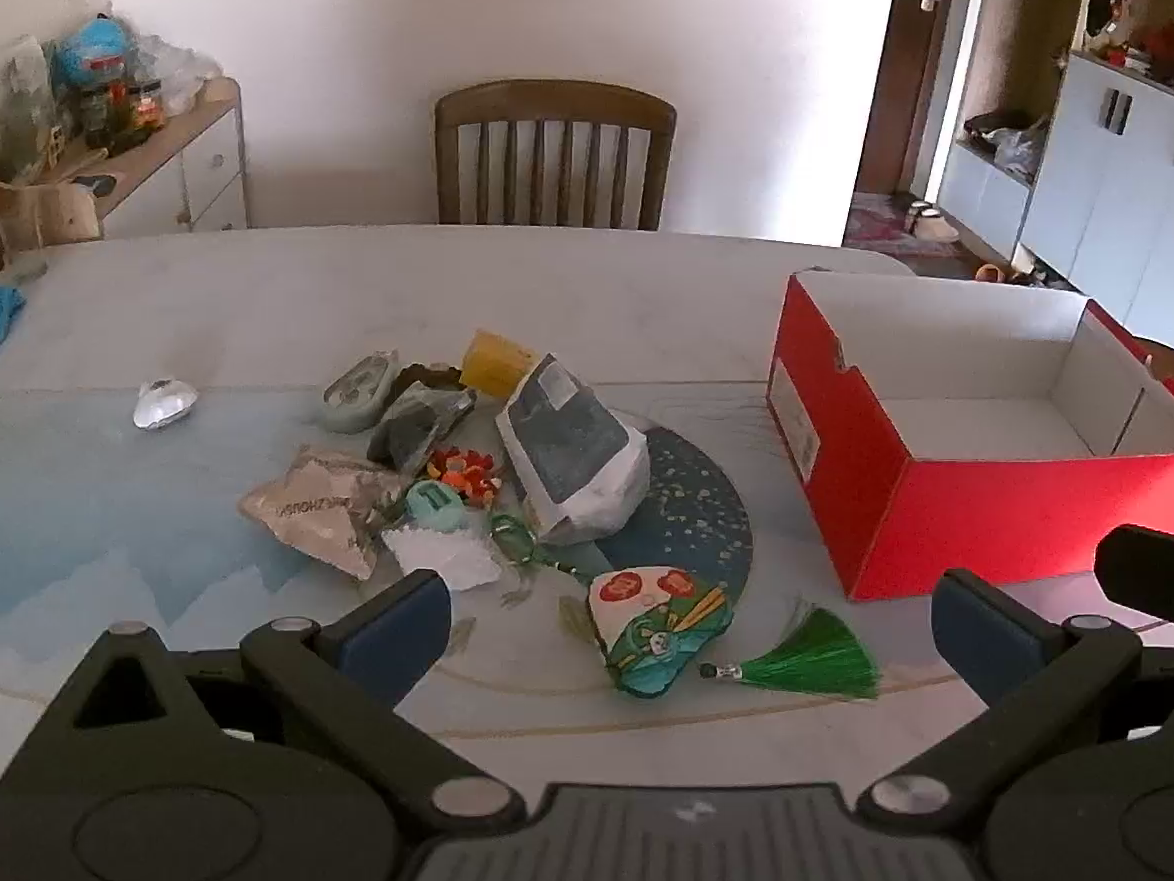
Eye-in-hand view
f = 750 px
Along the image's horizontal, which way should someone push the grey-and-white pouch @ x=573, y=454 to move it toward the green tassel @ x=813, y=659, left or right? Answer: right
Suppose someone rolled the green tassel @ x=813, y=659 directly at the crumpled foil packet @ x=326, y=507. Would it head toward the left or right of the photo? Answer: left
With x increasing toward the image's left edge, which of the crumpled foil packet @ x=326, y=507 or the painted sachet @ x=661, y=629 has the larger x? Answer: the crumpled foil packet
